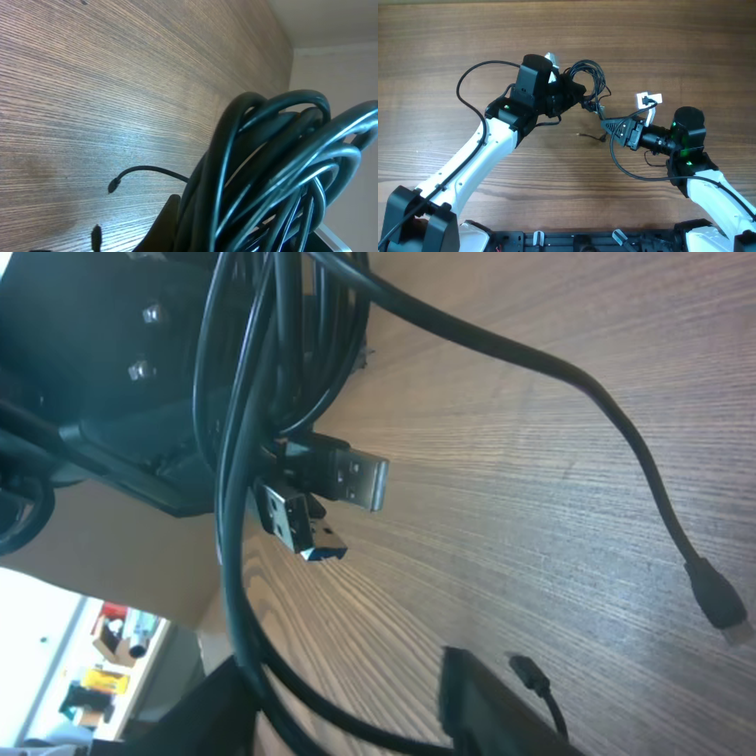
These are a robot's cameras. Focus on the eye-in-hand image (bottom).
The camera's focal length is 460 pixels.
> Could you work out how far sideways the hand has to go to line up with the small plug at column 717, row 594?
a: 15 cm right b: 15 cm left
a
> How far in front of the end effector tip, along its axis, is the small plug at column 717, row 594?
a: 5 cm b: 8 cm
b
